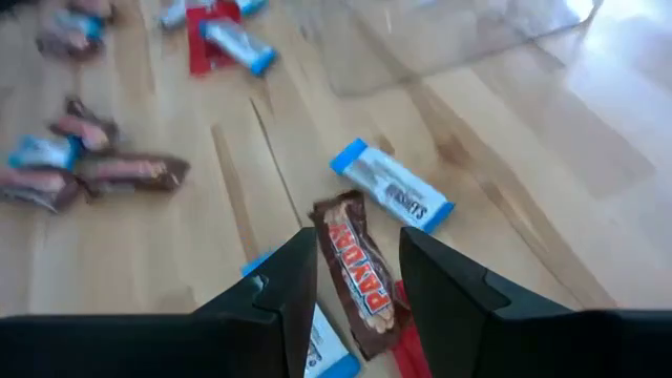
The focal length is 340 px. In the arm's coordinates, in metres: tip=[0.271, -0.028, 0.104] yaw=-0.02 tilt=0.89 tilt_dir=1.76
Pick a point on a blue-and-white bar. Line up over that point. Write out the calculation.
Blue-and-white bar: pixel (392, 186)
Spot straight below the gripper: (396, 303)
Gap right in the image ~ 0.003 m
Gap up in the image ~ 0.076 m
Image right, in the arm's axes = (cos(yaw), sin(yaw)) = (cos(-0.02), sin(-0.02)) = (1.000, -0.020)
Image up, in the arm's axes = (-sin(yaw), cos(yaw)) = (0.020, 1.000)
Move = gap right * image right + gap up * image up = 0.003 * (1.000, -0.020) + 0.076 * (0.020, 1.000) = (0.005, 0.076) m
New position = tip + move = (0.271, -0.028) + (0.005, 0.076) = (0.276, 0.048) m
Distance to move = sqrt(0.005**2 + 0.076**2) = 0.076 m
Already lined up (within 0.02 m)? 0.076 >= 0.02, so no
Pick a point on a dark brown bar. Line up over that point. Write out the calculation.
Dark brown bar: pixel (357, 267)
Spot straight below the gripper: (396, 303)
Gap right in the image ~ -0.021 m
Gap up in the image ~ 0.023 m
Image right, in the arm's axes = (cos(yaw), sin(yaw)) = (cos(-0.02), sin(-0.02)) = (1.000, -0.020)
Image up, in the arm's axes = (-sin(yaw), cos(yaw)) = (0.020, 1.000)
Move = gap right * image right + gap up * image up = -0.021 * (1.000, -0.020) + 0.023 * (0.020, 1.000) = (-0.021, 0.023) m
New position = tip + move = (0.271, -0.028) + (-0.021, 0.023) = (0.250, -0.005) m
Distance to move = sqrt((-0.021)**2 + 0.023**2) = 0.031 m
Already lined up (within 0.02 m)? 0.031 >= 0.02, so no
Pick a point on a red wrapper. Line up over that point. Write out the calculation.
Red wrapper: pixel (407, 352)
Spot straight below the gripper: (396, 303)
Gap right in the image ~ 0.003 m
Gap up in the image ~ -0.025 m
Image right, in the arm's axes = (cos(yaw), sin(yaw)) = (cos(-0.02), sin(-0.02)) = (1.000, -0.020)
Image up, in the arm's axes = (-sin(yaw), cos(yaw)) = (0.020, 1.000)
Move = gap right * image right + gap up * image up = 0.003 * (1.000, -0.020) + (-0.025) * (0.020, 1.000) = (0.003, -0.025) m
New position = tip + move = (0.271, -0.028) + (0.003, -0.025) = (0.274, -0.053) m
Distance to move = sqrt(0.003**2 + (-0.025)**2) = 0.025 m
Already lined up (within 0.02 m)? 0.025 >= 0.02, so no
